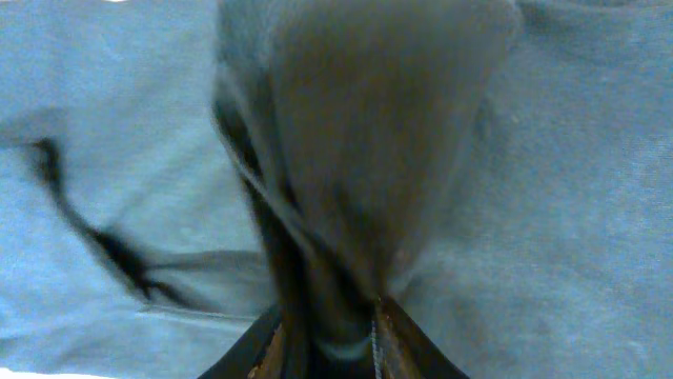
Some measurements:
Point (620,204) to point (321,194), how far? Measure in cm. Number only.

11.0

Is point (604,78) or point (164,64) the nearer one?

point (604,78)

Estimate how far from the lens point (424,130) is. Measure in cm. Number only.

12.2

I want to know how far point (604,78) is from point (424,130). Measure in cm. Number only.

6.2

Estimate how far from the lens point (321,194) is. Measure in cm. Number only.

12.4

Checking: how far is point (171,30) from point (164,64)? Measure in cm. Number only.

1.4

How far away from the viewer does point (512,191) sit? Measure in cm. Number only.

12.7

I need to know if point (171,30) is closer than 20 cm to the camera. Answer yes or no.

yes

